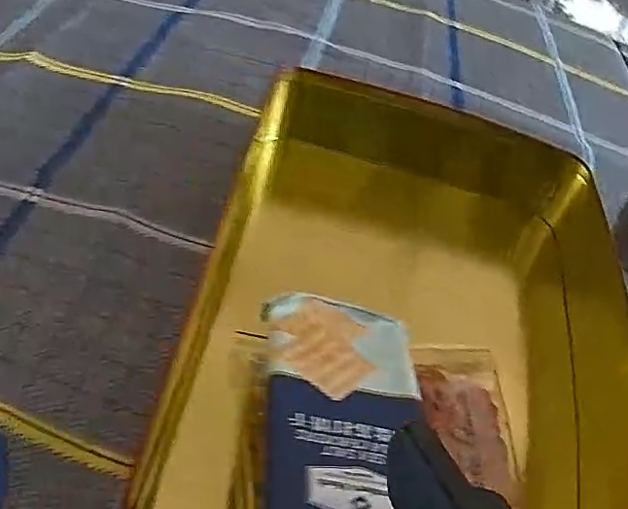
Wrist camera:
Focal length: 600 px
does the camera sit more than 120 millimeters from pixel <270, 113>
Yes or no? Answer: yes
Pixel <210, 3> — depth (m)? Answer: 0.43 meters
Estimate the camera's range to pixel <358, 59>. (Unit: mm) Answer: 413 millimeters
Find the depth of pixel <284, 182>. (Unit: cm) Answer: 31 centimeters
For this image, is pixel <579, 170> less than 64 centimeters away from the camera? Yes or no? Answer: yes
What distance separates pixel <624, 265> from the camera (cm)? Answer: 33 centimeters
